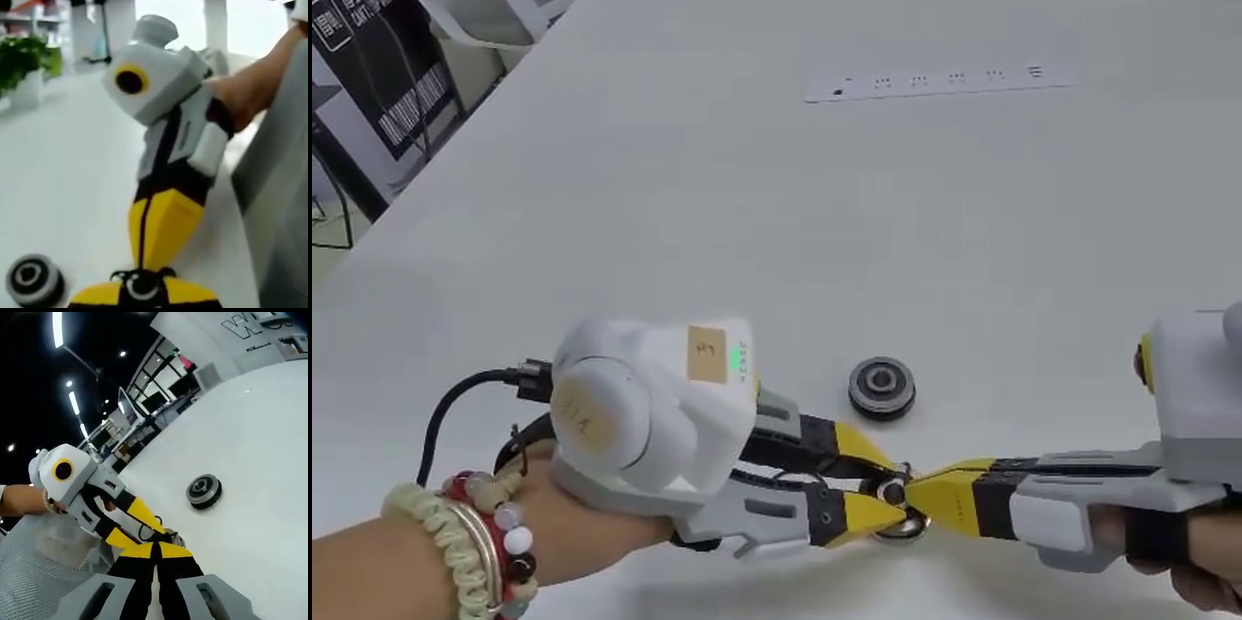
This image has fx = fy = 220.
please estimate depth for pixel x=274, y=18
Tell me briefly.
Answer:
3.90 m or so.
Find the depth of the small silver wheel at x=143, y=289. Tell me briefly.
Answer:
0.11 m from the camera.
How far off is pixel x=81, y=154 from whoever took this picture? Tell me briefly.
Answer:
Around 0.31 m.
